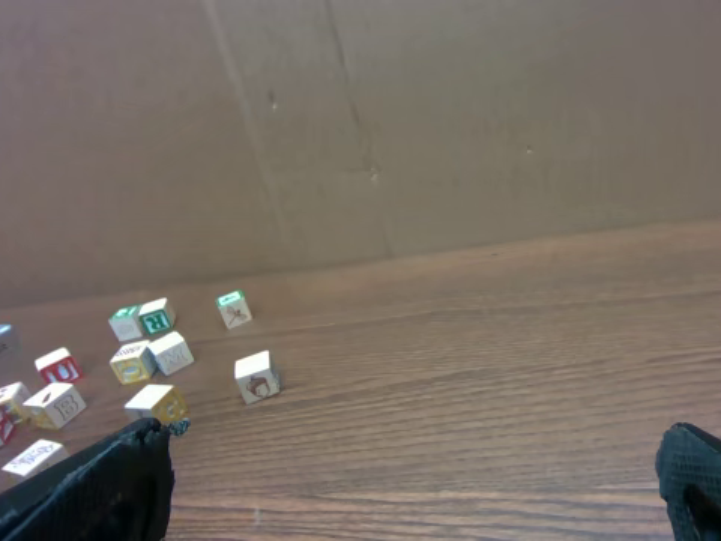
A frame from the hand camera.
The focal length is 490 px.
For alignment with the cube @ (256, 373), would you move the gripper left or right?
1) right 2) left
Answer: 2) left
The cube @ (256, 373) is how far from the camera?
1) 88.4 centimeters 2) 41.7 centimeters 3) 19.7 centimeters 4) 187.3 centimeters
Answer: 2) 41.7 centimeters
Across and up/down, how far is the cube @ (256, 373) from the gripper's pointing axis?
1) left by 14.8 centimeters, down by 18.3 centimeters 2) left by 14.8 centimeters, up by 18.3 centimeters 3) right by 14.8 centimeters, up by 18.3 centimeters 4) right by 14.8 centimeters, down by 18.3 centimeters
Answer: 1) left by 14.8 centimeters, down by 18.3 centimeters
